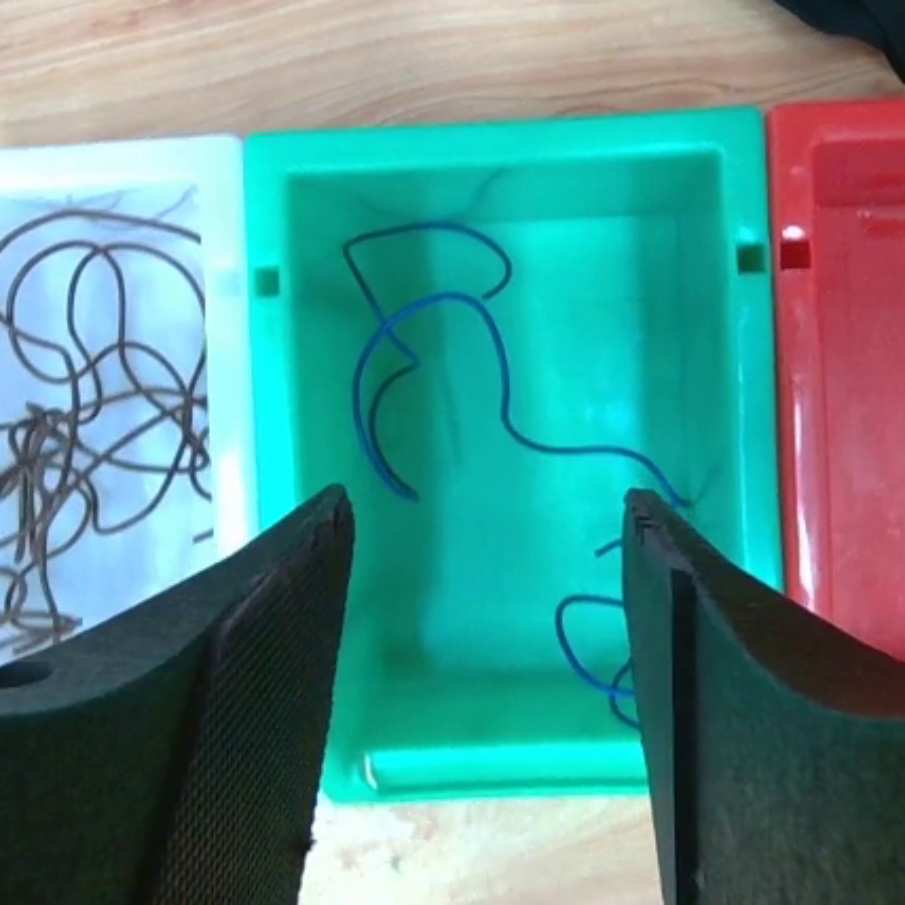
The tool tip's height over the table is 140 mm.
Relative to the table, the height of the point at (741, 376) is 79 mm.
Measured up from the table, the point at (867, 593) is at 0 mm.
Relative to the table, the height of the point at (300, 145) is 81 mm.
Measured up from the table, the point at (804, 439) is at 81 mm.
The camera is 288 mm above the table.
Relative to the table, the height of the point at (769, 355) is 79 mm.
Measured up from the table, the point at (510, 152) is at 80 mm.
